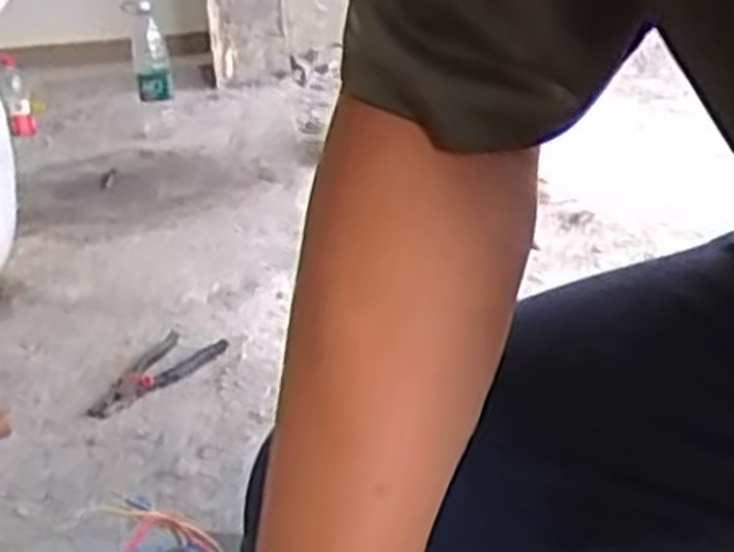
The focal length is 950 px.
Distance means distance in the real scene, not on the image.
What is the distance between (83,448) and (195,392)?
15.1cm

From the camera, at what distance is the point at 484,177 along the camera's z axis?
34.9cm

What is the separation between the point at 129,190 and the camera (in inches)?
74.50

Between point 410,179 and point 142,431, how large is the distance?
0.683 m

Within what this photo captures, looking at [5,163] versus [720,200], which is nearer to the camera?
[720,200]

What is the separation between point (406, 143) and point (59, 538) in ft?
1.865

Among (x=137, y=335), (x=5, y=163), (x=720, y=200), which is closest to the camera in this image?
(x=720, y=200)

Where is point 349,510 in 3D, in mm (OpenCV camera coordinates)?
(-6, 77, 303)

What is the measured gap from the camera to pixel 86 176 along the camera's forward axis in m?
1.986

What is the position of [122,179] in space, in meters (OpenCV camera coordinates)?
(-0.501, -0.194, 1.965)

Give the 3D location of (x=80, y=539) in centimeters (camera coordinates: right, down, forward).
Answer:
(-23.5, 21.5, 74.8)

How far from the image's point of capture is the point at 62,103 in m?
2.424

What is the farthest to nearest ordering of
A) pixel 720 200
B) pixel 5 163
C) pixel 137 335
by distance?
pixel 5 163 > pixel 137 335 > pixel 720 200

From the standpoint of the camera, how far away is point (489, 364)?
35.6cm

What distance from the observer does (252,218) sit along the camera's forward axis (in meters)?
1.638

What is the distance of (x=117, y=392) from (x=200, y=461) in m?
0.180

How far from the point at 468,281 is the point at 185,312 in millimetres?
946

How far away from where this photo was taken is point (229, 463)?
34.06 inches

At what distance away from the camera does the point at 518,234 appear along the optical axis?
0.365 meters

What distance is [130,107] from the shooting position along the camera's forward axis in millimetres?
2457

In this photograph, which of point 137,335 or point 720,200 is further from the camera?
point 137,335

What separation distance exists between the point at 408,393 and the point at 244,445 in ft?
1.971
